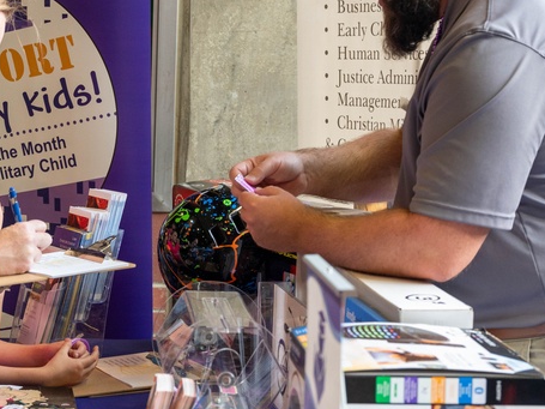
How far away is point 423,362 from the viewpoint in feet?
3.52

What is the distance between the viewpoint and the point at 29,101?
3048 mm

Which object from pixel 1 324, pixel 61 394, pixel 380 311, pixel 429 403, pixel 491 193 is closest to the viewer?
pixel 429 403

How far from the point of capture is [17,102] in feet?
10.0

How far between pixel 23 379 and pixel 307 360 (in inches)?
39.3

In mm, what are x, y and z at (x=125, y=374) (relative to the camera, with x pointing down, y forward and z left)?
(334, 2091, 289)

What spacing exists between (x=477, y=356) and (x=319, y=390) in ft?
0.54

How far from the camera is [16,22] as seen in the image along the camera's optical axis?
302 cm

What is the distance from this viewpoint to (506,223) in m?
1.57

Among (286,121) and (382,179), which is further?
(286,121)

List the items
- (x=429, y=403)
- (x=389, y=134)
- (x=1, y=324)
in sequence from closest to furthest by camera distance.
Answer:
1. (x=429, y=403)
2. (x=389, y=134)
3. (x=1, y=324)

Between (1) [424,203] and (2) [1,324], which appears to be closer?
(1) [424,203]

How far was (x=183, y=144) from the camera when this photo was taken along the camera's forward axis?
4.43 meters

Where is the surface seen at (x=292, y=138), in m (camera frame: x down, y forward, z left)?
(-0.27, 4.35, -0.08)

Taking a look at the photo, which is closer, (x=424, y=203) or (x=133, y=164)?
(x=424, y=203)

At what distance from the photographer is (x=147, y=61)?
10.0 ft

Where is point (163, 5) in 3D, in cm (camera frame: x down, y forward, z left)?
(-82, 435, 45)

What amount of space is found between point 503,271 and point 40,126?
174 cm

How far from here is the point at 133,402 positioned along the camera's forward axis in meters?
1.95

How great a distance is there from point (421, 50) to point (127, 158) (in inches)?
34.4

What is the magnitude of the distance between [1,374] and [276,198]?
26.2 inches

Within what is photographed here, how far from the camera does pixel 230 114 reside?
4317mm

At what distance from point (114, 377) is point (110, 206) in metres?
0.43
